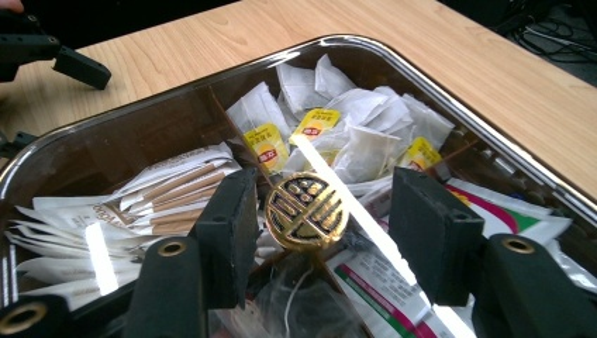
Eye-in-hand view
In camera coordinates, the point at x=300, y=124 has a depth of 21 centimeters.
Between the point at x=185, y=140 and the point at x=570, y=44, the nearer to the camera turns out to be the point at x=185, y=140.
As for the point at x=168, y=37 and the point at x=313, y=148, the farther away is the point at x=168, y=37.
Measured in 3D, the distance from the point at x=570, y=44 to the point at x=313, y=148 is 188 centimeters.
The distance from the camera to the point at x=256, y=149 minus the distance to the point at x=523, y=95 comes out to -8 centimeters.
